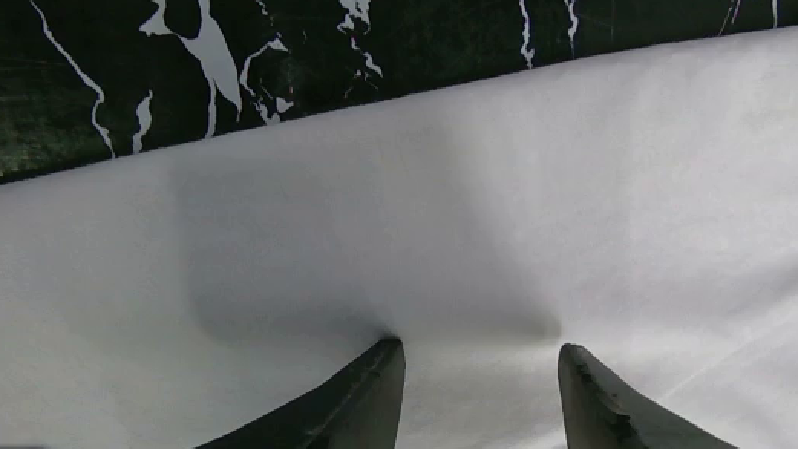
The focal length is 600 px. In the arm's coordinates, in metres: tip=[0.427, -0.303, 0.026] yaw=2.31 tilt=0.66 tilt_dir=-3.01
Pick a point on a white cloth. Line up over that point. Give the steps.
White cloth: at (735, 215)
Where the gripper would land: (463, 346)
Error right in the picture ≈ 0.081 m
Error up in the picture ≈ 0.031 m
Picture right, in the arm's axes = (cos(yaw), sin(yaw)) = (cos(2.31), sin(2.31)) = (-0.674, 0.739)
Picture up, in the arm's axes = (-sin(yaw), cos(yaw)) = (-0.739, -0.674)
Move = error right * picture right + error up * picture up = 0.081 * (-0.674, 0.739) + 0.031 * (-0.739, -0.674) = (-0.078, 0.039) m
New position = tip + move = (0.427, -0.303) + (-0.078, 0.039) = (0.349, -0.264) m
Distance to move = sqrt((-0.078)^2 + 0.039^2) = 0.087 m
Lined up before the move (within 0.02 m)? 0.087 >= 0.02, so no
